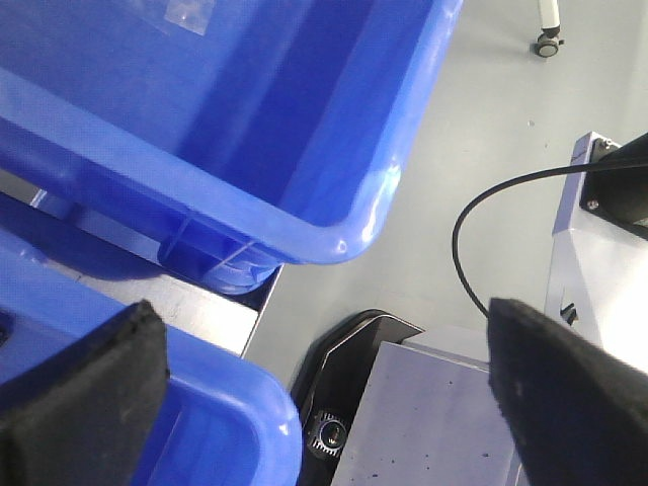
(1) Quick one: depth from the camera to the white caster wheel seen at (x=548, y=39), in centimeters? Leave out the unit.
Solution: 164.0
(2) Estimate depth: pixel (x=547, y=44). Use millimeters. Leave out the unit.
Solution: 1645
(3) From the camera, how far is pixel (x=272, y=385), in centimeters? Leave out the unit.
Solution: 17.3
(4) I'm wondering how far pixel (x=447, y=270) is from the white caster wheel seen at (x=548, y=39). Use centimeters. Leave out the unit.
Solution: 86.9
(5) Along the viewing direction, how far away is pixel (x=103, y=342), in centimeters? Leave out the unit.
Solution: 9.1
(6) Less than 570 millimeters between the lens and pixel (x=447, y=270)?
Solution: No
